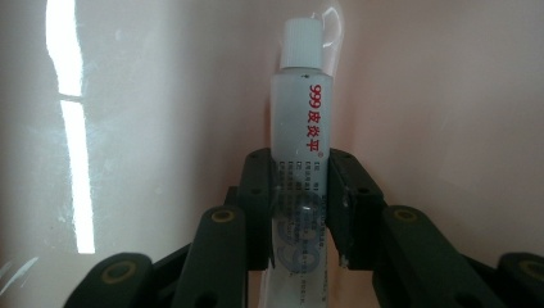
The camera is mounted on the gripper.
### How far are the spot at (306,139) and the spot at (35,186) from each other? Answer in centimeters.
approx 10.3 cm

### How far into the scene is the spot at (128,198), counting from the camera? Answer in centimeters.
Maybe 11.7 cm.

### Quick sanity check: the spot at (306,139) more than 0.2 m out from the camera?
no

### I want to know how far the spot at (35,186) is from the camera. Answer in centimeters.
About 10.4 cm.

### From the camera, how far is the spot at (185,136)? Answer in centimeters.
It's 12.1 cm away.

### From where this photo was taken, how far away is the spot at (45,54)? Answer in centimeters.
It's about 9.8 cm away.

